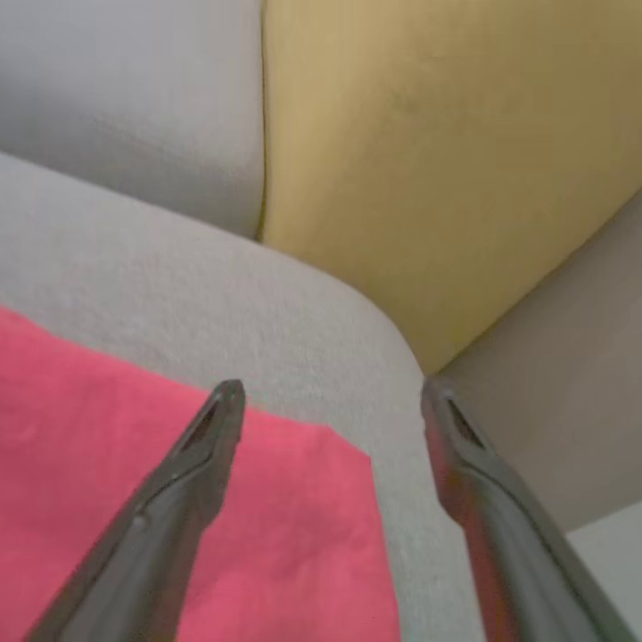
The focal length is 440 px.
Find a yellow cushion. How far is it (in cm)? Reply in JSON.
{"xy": [450, 161], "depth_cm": 38.6}
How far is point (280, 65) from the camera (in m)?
0.601
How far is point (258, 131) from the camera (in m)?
0.522
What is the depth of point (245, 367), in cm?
23.7
